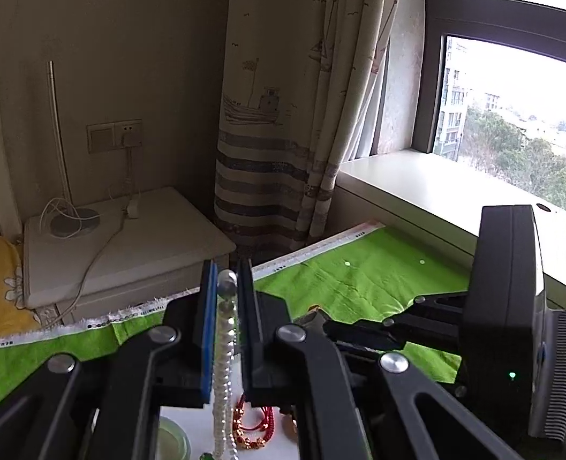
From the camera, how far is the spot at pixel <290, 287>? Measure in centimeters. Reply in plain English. Maybe 48.2 cm.
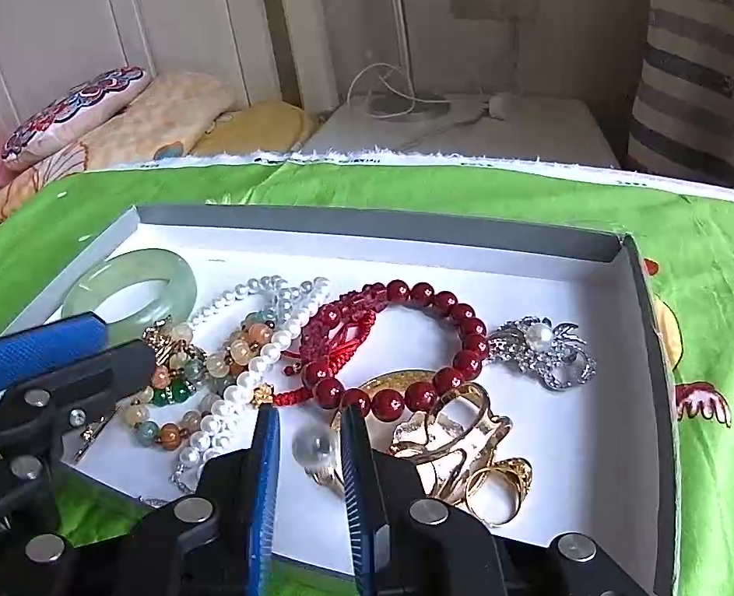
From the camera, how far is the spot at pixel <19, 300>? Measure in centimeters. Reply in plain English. Maybe 26.6 cm.
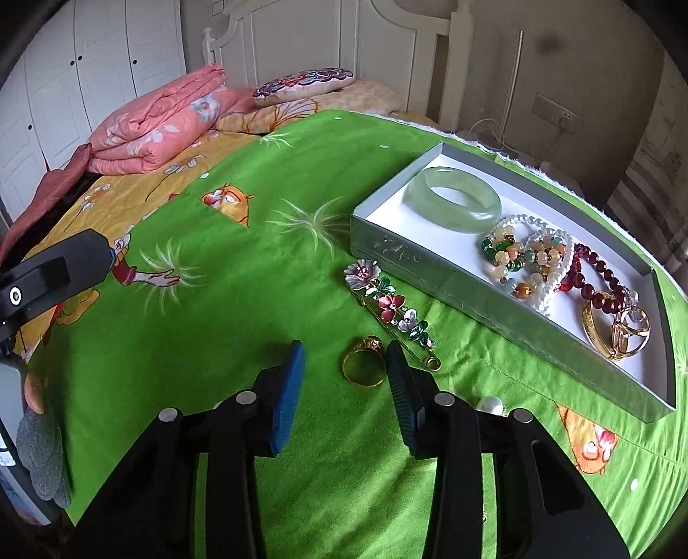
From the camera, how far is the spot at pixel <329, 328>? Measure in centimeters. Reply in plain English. Maybe 13.7 cm.
